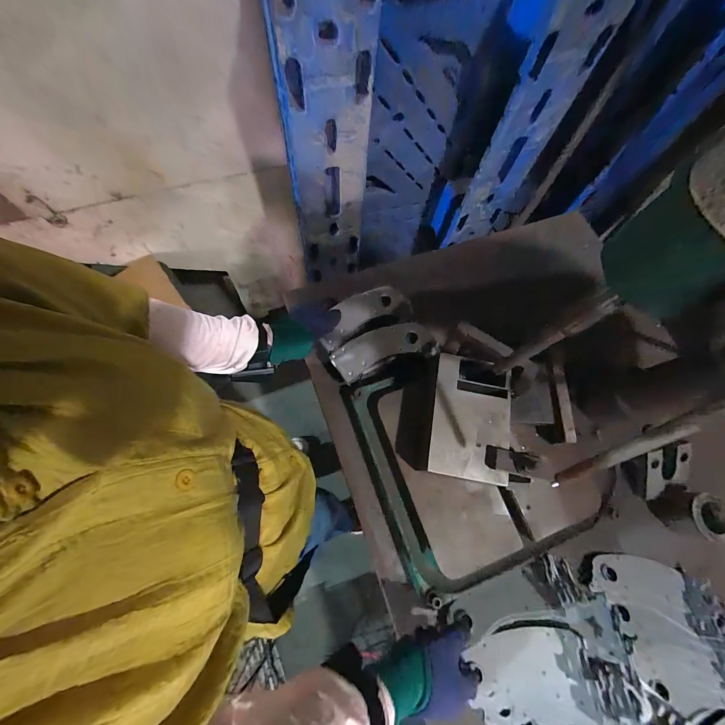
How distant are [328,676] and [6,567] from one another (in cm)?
37.7

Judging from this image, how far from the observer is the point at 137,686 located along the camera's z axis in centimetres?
15.1

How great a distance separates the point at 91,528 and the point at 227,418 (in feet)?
0.643

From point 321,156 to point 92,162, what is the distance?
0.446 m

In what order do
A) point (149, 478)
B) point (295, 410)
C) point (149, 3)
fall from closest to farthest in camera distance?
point (149, 478)
point (149, 3)
point (295, 410)

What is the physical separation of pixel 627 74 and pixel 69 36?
109.4 cm

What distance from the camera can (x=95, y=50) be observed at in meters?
0.524

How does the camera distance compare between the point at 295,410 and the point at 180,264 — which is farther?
the point at 295,410

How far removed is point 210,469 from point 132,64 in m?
0.734

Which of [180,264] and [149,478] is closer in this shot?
[149,478]

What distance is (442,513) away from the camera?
50.5cm

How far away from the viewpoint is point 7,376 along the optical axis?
169mm

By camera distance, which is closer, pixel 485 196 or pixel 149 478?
pixel 149 478

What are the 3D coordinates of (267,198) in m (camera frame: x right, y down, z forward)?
(-0.251, -0.436, 0.836)

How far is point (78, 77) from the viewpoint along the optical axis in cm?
52.7

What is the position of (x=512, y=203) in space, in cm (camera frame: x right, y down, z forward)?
(41.3, -43.7, 86.5)

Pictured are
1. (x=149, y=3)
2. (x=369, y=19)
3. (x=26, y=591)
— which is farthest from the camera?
(x=149, y=3)

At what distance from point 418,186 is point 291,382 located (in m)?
0.839

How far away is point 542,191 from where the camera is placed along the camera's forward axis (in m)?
0.862

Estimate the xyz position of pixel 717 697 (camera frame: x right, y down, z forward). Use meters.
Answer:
(0.530, 0.501, 0.470)

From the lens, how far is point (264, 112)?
67.2 cm

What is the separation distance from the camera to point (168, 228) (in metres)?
0.807

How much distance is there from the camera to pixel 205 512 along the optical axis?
211mm
